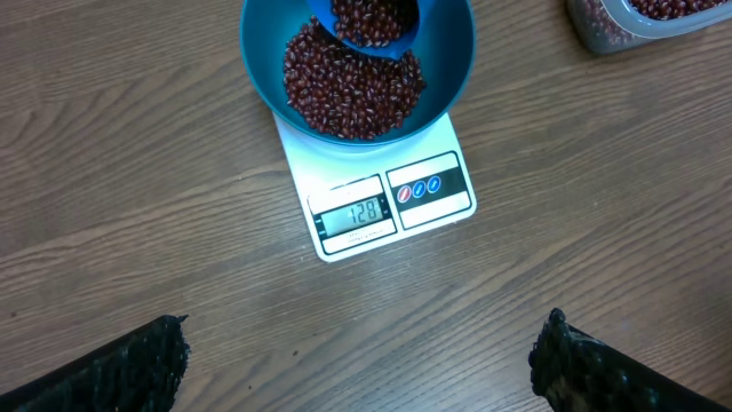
Operator: Next, the distance between the white scale @ (378, 206) and the big blue bowl @ (257, 57).
Robot: About 15.4 cm
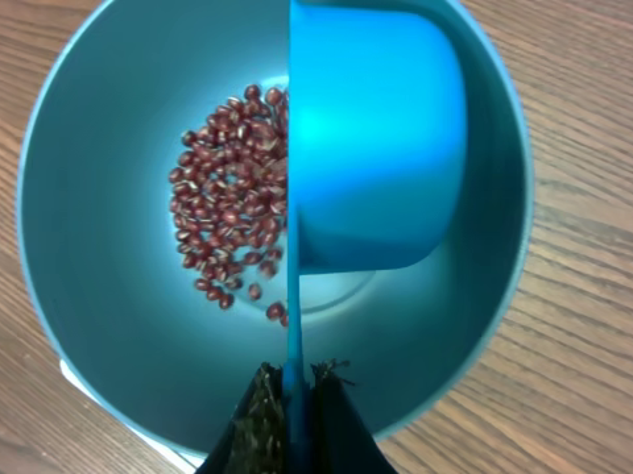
Operator: Next, the distance between the surface at (144, 319) and the blue scoop @ (372, 145).
Robot: About 12.3 cm
